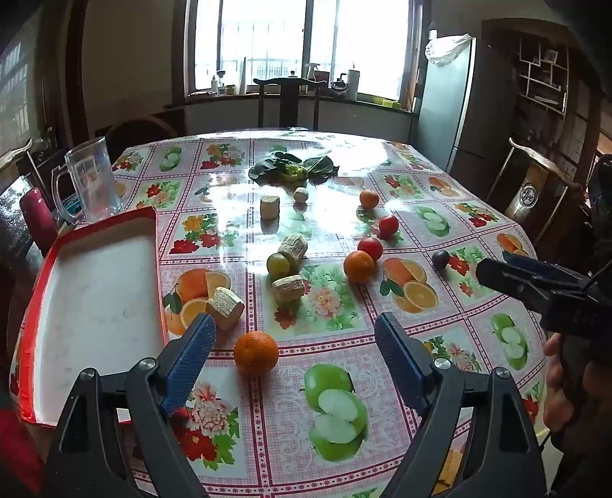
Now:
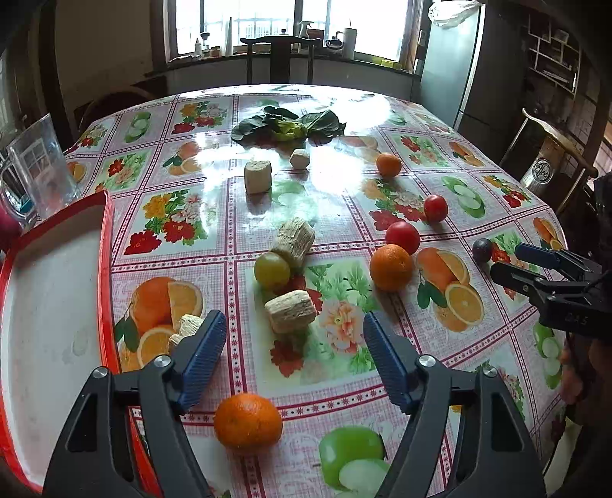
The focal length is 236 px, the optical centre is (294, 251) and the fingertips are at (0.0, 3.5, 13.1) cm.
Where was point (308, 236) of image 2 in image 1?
[303, 245]
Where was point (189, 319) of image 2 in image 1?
[220, 289]
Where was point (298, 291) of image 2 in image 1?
[294, 276]
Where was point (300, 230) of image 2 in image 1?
[297, 240]
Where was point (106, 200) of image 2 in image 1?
[155, 214]
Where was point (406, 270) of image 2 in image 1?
[368, 267]
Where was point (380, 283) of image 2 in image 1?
[350, 277]
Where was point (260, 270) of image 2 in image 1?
[270, 263]
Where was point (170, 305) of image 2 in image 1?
[207, 285]
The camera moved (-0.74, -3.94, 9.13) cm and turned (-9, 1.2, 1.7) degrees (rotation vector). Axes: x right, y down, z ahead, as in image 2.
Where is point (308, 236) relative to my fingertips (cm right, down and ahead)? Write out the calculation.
In image 1: (303, 245)
Lens distortion: small
With the camera's turn undone = (303, 245) rotated by (9, -1.2, -1.7) degrees = (297, 207)
Disparity in y = 207 - 236 = -29 px
Pixels from centre = 207 - 251 = -44 px
Depth = (focal length * move down - pixels from centre * move ahead) / disparity = (236 * (-3.94) - (-44) * 9.13) / (-29) = (-929.84 - (-401.72)) / (-29) = -528.12 / (-29) = 18.2 cm
Right of the camera = (x - centre x) * depth / focal length = (308 - 294) * 18.2 / 236 = 1.1 cm
Down from the camera = (y - centre y) * depth / focal length = (236 - 251) * 18.2 / 236 = -1.2 cm
Offset = (right, down, depth) - fingertips = (1.1, -1.2, 18.2) - (0.0, 3.5, 13.1) = (1.1, -4.7, 5.1) cm
Would closing now pinch that exact spot? no
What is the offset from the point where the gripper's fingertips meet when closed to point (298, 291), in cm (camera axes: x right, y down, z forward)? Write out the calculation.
In image 1: (294, 276)
Lens distortion: small
With the camera's turn undone = (294, 276) rotated by (9, -1.2, -1.7) degrees = (289, 239)
Disparity in y = 239 - 291 = -52 px
Pixels from centre = 239 - 251 = -12 px
Depth = (focal length * move down - pixels from centre * move ahead) / disparity = (236 * (-3.94) - (-12) * 9.13) / (-52) = (-929.84 - (-109.56)) / (-52) = -820.28 / (-52) = 15.8 cm
Right of the camera = (x - centre x) * depth / focal length = (298 - 294) * 15.8 / 236 = 0.3 cm
Down from the camera = (y - centre y) * depth / focal length = (291 - 251) * 15.8 / 236 = 2.7 cm
Offset = (right, down, depth) - fingertips = (0.3, 2.7, 15.8) - (0.0, 3.5, 13.1) = (0.3, -0.8, 2.7) cm
Would closing now pinch that exact spot? no
